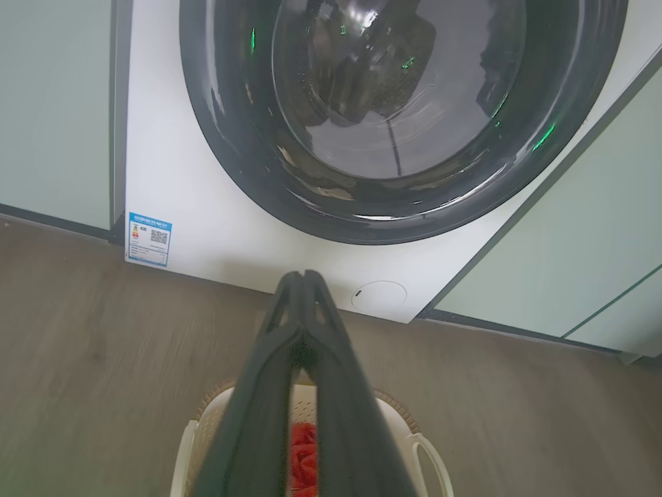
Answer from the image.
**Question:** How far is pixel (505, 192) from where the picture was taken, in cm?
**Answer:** 49 centimetres

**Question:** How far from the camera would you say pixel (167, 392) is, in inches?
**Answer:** 19 inches

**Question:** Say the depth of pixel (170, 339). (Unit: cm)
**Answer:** 55 centimetres

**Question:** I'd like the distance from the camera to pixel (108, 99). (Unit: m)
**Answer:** 0.40 metres

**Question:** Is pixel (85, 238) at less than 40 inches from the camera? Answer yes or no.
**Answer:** Yes

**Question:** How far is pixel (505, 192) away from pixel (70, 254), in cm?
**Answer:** 73 centimetres

